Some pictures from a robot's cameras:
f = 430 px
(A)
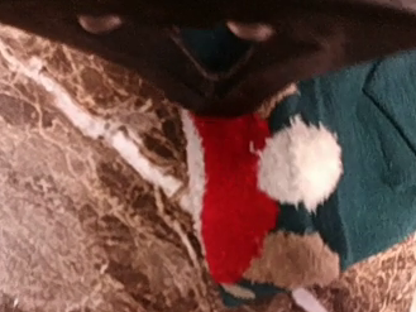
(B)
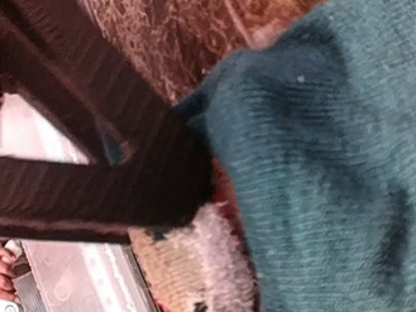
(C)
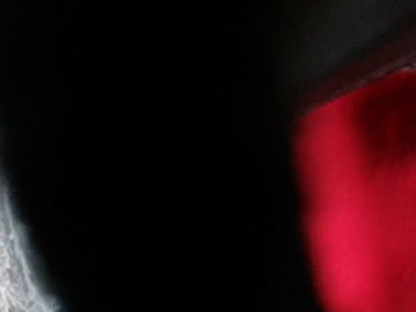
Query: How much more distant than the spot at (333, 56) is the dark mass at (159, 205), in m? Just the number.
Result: 0.059
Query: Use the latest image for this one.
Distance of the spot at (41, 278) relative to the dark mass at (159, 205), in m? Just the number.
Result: 0.040
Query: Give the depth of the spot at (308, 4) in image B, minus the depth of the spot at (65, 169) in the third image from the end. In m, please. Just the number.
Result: -0.051
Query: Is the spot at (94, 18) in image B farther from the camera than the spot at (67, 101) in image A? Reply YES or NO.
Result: YES.
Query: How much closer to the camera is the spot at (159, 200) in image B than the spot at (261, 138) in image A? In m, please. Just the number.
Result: 0.028
